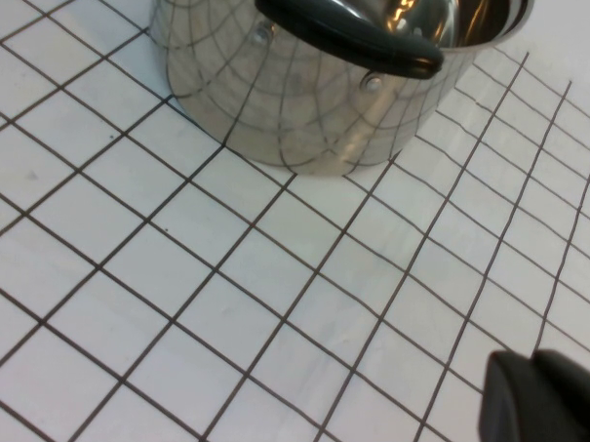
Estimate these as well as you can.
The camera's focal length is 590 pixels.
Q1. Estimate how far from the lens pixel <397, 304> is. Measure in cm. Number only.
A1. 36.6

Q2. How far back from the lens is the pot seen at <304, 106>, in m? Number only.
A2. 0.329

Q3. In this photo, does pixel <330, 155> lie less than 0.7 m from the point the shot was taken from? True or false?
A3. true

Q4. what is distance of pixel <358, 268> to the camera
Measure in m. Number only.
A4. 0.370

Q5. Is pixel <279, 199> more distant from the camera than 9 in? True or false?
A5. true

